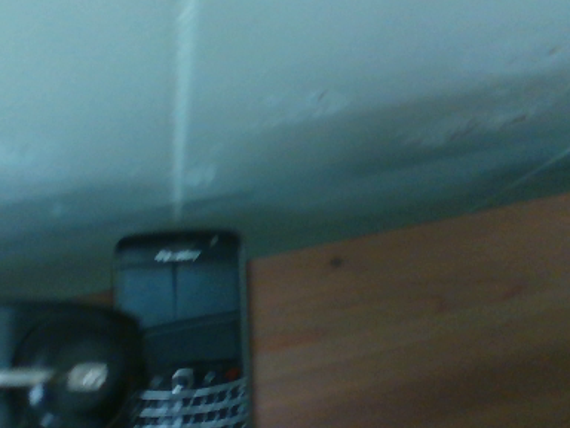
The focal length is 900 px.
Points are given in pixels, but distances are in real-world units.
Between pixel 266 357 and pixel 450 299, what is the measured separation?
0.089 metres

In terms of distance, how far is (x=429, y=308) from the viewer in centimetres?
41.8

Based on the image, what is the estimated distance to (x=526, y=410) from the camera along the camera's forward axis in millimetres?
416

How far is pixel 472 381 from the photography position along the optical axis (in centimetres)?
41.5

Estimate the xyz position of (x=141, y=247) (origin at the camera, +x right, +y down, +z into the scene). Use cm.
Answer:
(-6.4, 1.5, 39.8)

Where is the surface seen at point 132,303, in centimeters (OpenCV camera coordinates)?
(-6.6, 3.9, 39.2)

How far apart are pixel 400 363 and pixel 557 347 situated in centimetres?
7.3

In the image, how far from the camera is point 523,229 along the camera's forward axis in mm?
430

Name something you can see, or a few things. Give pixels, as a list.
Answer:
- black phone [183,360]

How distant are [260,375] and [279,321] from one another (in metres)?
0.025

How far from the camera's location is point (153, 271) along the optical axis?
0.395 meters

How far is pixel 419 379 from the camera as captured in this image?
412 mm

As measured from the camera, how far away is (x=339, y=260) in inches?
16.35

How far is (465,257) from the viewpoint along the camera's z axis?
0.423 metres
